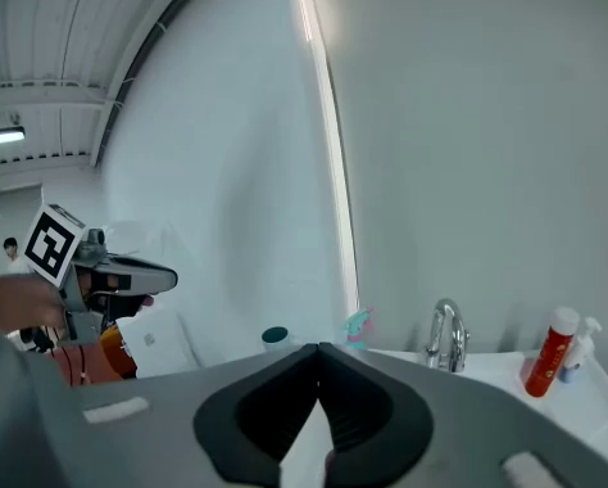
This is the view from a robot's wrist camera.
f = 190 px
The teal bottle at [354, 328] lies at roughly 38.9 centimeters from the camera.
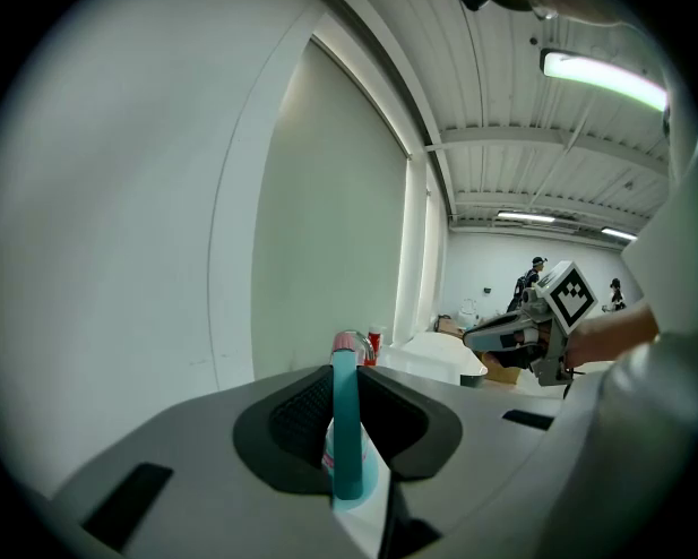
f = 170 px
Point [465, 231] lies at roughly 389.3 centimeters from the camera.
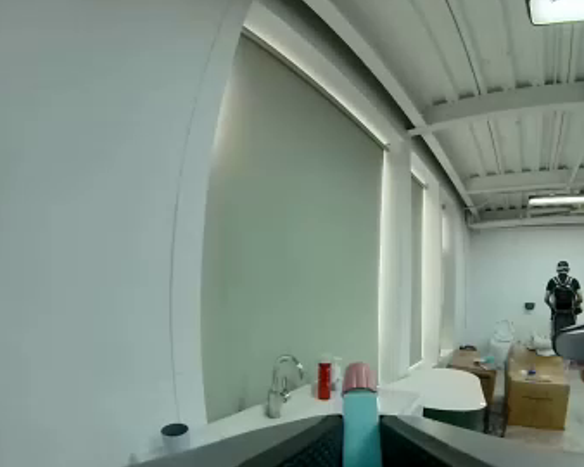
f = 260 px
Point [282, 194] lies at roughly 133.1 centimeters from the camera.
